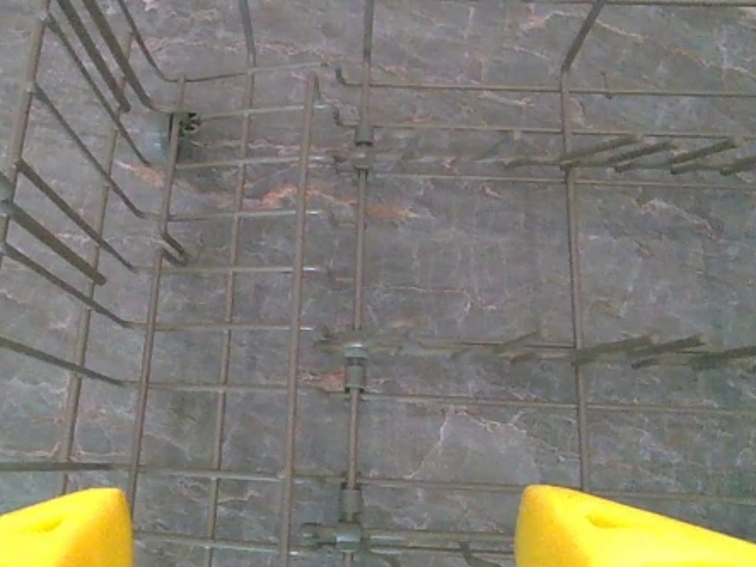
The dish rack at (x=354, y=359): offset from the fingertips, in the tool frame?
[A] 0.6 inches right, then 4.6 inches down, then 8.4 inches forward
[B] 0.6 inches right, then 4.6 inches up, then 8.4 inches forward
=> [A]
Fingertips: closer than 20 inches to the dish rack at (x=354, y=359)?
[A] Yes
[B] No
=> [A]
